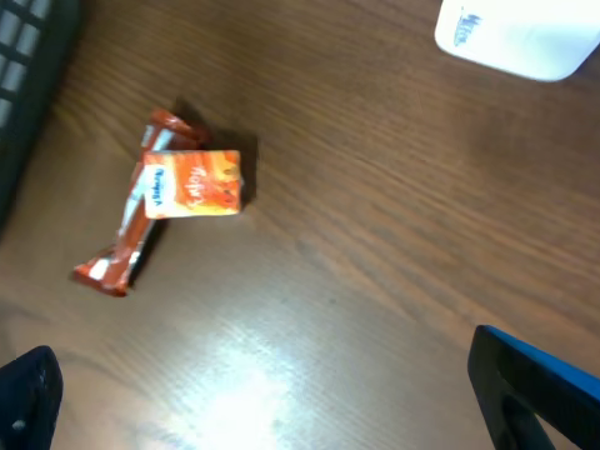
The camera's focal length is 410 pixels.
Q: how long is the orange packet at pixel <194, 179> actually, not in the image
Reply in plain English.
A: Maybe 7.3 cm.
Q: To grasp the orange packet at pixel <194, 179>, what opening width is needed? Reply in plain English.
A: Looks like 4.9 cm.
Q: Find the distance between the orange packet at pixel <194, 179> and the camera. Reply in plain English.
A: 31.3 cm, roughly.
